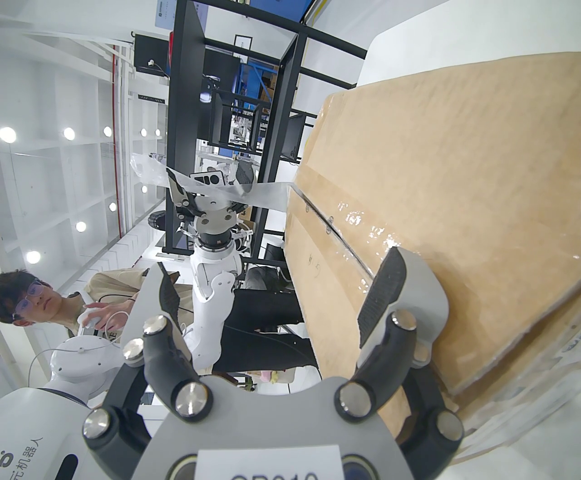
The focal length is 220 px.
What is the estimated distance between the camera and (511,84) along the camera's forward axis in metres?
0.078

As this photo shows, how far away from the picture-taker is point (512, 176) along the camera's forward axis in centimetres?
7.5

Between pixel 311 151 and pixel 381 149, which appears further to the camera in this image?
pixel 311 151

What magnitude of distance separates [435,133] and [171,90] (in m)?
0.754

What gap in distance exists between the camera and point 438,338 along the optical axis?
3.35 inches

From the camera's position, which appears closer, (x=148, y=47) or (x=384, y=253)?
(x=384, y=253)

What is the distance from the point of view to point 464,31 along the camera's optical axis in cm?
25.6

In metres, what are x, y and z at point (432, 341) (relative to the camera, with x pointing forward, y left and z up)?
(0.079, -0.053, -0.035)

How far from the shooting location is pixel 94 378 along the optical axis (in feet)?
1.467

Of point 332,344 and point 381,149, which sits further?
point 332,344

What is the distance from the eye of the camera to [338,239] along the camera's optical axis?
179 millimetres

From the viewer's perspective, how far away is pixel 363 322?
9.5 centimetres

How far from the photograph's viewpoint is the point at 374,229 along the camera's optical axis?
5.36 inches

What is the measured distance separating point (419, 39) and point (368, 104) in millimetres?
328

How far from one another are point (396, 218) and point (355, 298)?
61mm

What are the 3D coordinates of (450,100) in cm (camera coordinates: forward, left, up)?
(10.4, -8.3, 7.3)

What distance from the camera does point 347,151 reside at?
18.6cm

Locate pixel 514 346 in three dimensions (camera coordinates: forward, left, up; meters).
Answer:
(0.071, -0.078, -0.035)

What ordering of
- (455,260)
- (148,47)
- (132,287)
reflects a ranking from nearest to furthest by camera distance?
(455,260)
(132,287)
(148,47)

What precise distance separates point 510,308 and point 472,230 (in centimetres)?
3.2

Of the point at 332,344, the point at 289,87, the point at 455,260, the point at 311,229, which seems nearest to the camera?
the point at 455,260

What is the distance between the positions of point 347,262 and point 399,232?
5.3 centimetres
